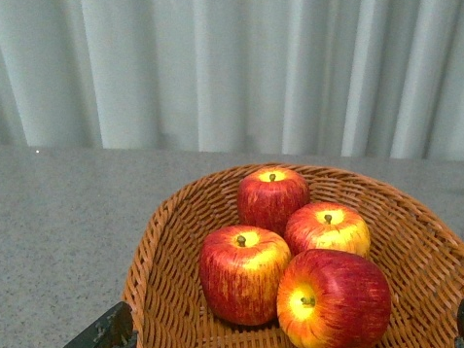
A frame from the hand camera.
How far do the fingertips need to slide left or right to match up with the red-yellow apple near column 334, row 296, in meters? 0.038 m to the right
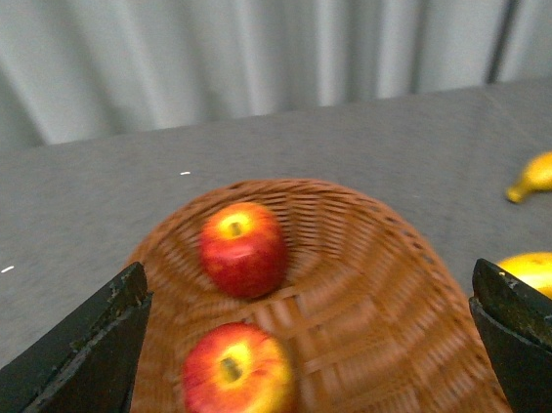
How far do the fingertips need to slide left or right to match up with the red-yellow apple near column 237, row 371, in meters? 0.025 m to the left
